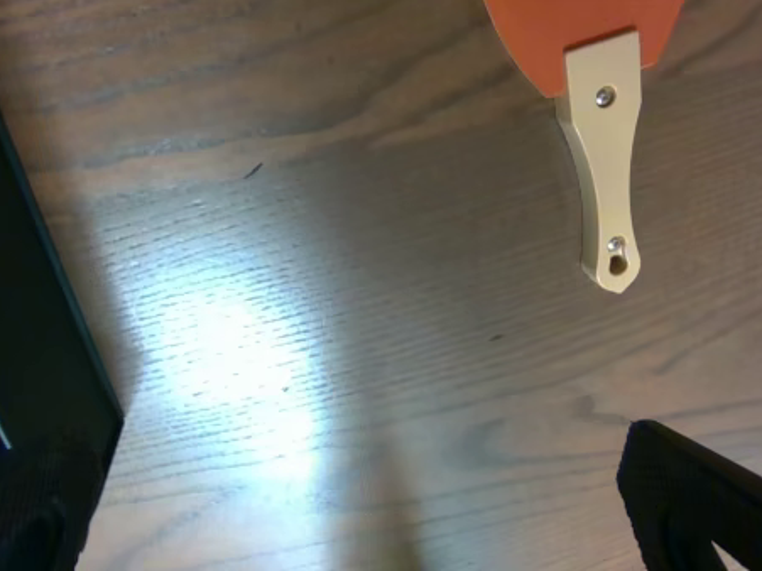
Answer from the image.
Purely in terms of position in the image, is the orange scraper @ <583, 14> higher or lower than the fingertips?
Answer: The orange scraper @ <583, 14> is higher in the image.
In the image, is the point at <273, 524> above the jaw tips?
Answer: No.
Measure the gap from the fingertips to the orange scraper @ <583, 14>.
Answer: Around 21.7 cm, I'd say.
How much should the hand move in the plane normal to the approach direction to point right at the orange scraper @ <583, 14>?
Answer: Shift 9.5 cm to the right and 7.2 cm up.
